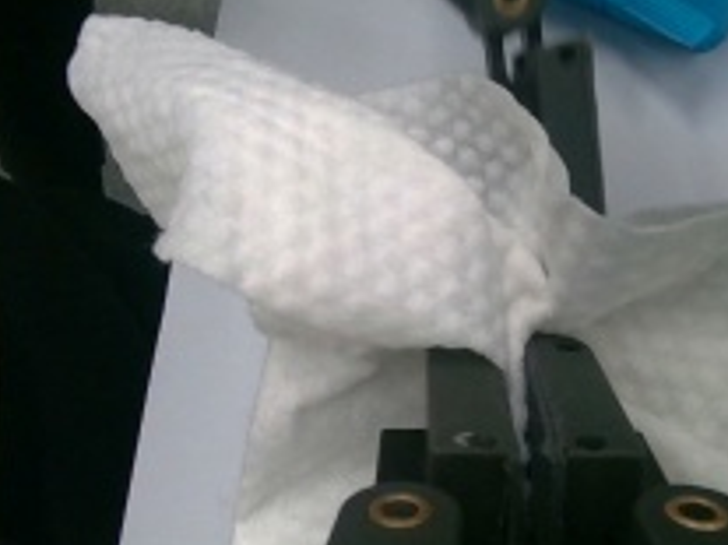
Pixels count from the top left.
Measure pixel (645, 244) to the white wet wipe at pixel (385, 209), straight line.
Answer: ~3.8 cm
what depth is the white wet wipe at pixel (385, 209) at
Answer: ~9.4 cm
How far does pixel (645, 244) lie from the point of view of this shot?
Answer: ~10.5 cm
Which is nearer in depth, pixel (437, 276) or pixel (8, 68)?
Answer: pixel (437, 276)
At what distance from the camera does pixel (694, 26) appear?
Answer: ~25.9 cm
